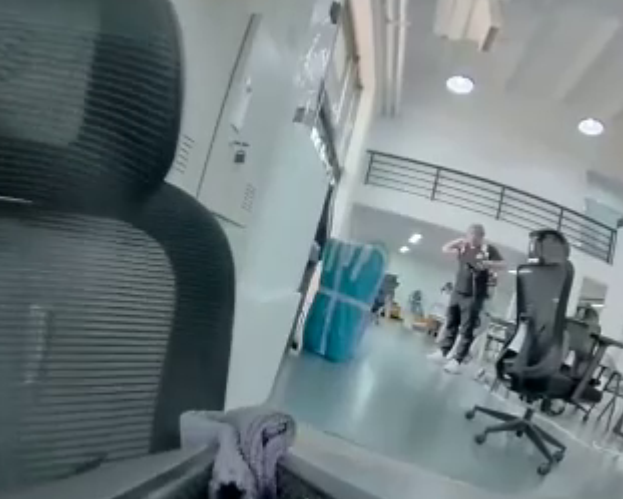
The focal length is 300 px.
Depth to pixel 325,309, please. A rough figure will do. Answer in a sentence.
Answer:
Pixel 325,309 sits about 2313 mm away.
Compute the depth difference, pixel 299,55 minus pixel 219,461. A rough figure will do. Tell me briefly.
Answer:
797 mm farther.
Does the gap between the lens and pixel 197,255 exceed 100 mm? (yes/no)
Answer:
yes
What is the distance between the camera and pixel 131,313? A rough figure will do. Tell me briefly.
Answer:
Approximately 191 mm.
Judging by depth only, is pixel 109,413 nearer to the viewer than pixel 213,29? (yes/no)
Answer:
yes
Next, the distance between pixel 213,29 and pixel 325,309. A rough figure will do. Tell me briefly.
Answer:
2044 mm or so.
